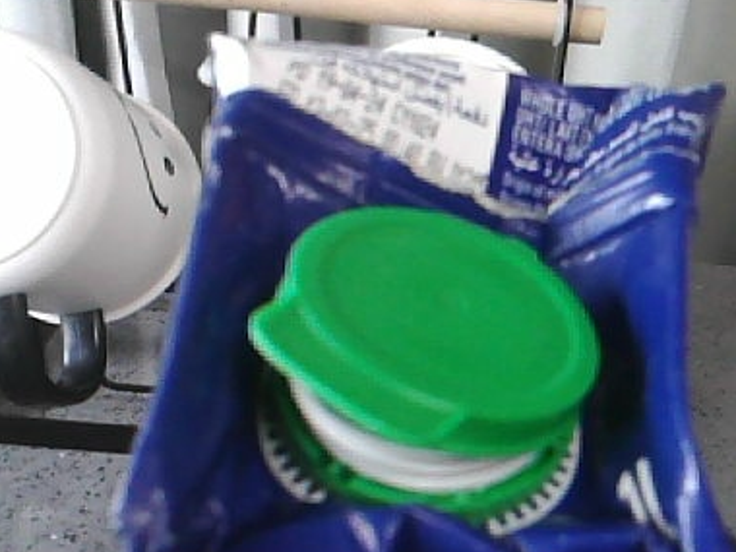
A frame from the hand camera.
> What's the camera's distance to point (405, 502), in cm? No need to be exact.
8 cm.
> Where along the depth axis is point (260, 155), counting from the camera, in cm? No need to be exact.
9 cm.
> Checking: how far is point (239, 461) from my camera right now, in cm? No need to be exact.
8 cm.
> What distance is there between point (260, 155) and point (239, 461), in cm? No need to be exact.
3 cm.
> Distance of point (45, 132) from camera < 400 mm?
Yes.
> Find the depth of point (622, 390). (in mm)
84 mm.
